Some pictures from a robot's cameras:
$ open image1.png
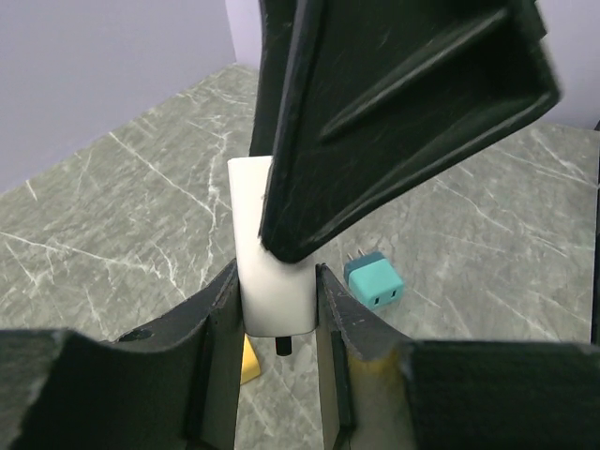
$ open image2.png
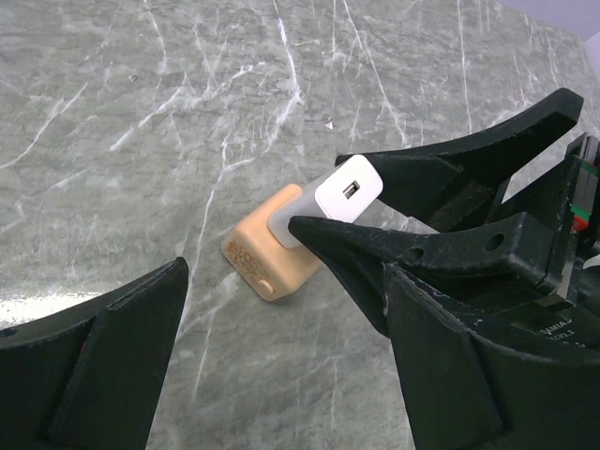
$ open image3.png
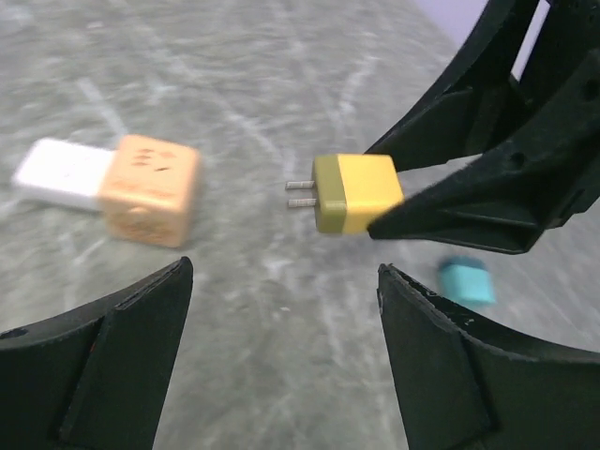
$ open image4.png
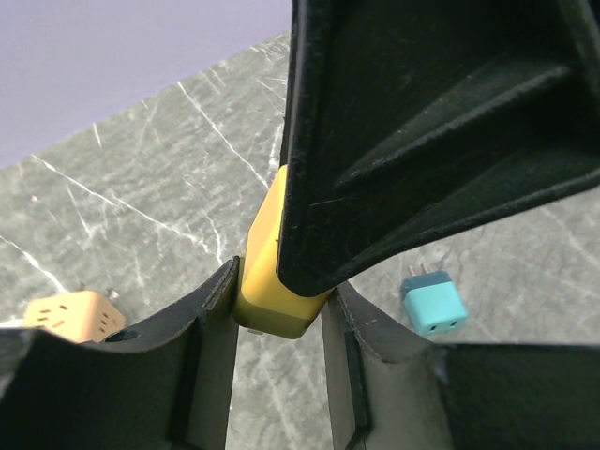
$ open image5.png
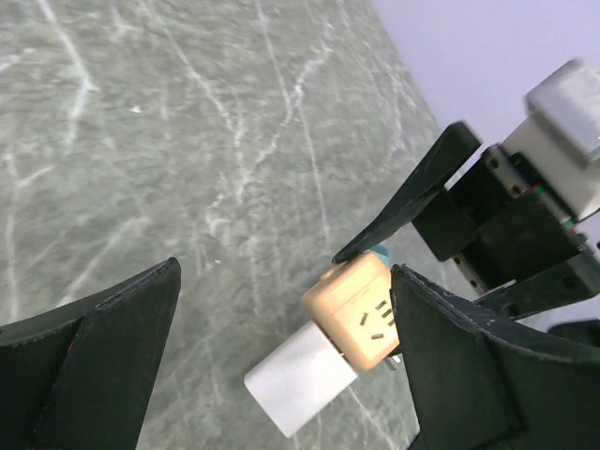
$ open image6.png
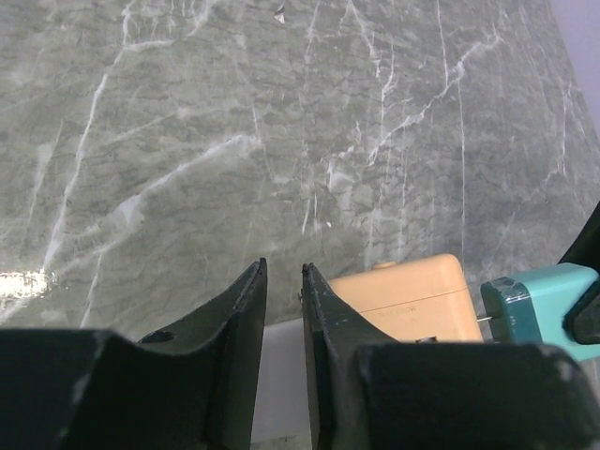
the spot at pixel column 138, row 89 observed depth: 7.8 inches
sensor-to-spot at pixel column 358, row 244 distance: 9.9 inches
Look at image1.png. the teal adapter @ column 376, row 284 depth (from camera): 13.1 inches
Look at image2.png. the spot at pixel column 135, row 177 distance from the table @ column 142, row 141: 1.2 inches
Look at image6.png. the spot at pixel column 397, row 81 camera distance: 13.0 inches
